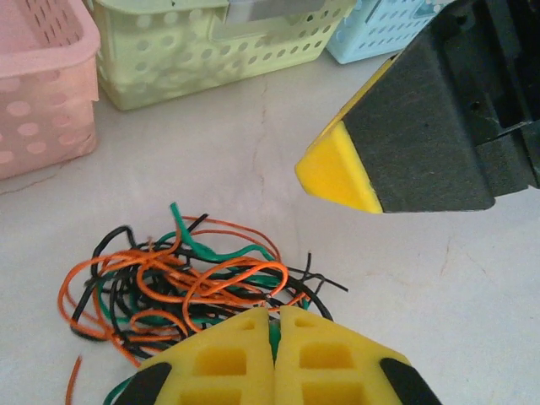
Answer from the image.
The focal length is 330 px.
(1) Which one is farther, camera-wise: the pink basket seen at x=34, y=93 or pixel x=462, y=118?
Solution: the pink basket seen at x=34, y=93
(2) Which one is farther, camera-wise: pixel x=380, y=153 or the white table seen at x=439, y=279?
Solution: the white table seen at x=439, y=279
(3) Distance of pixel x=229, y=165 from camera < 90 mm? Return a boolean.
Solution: false
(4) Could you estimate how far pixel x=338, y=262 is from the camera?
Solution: approximately 21.9 cm
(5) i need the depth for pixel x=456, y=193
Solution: approximately 10.6 cm
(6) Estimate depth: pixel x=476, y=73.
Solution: approximately 10.0 cm
